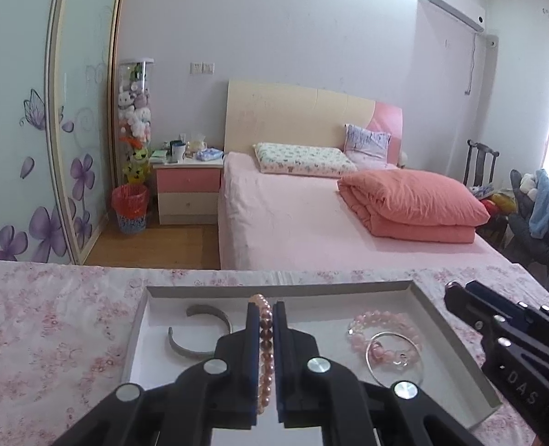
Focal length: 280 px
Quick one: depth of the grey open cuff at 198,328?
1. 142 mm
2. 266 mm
2. 266 mm
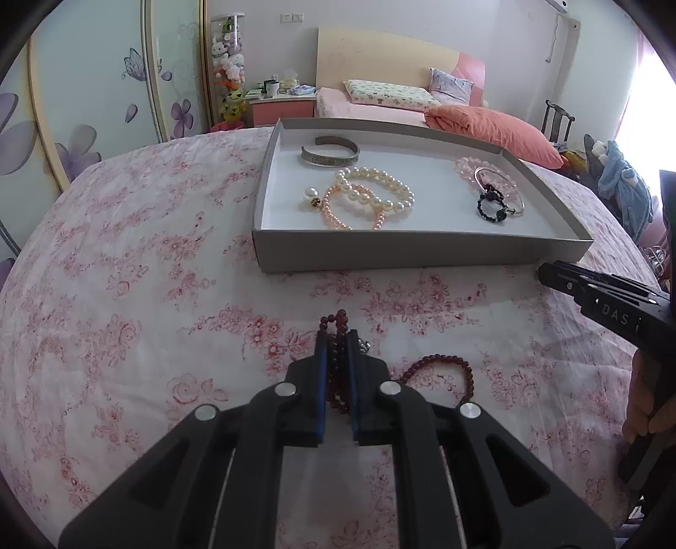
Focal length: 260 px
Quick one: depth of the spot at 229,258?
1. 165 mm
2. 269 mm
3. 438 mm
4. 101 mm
1. 165 mm
